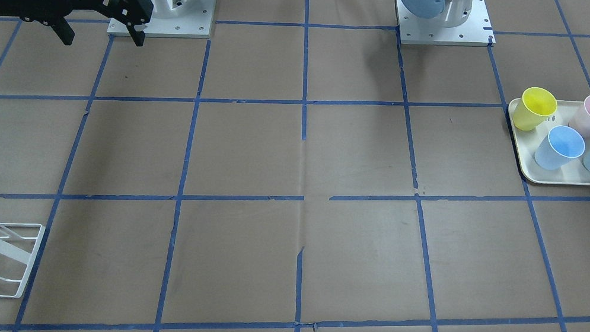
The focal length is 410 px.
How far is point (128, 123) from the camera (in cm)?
92.1
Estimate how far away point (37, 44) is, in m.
1.02
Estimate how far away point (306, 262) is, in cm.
78.9
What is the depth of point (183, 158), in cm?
88.7
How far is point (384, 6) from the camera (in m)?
1.15
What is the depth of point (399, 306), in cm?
75.5
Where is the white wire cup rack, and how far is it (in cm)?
(22, 239), 77.9 cm
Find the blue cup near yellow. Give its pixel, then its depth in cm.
(549, 155), 86.1 cm
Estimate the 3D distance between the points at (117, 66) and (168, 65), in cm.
12.1
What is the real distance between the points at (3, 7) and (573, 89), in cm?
110.6
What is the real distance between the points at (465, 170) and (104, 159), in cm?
77.3
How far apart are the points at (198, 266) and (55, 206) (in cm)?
31.8
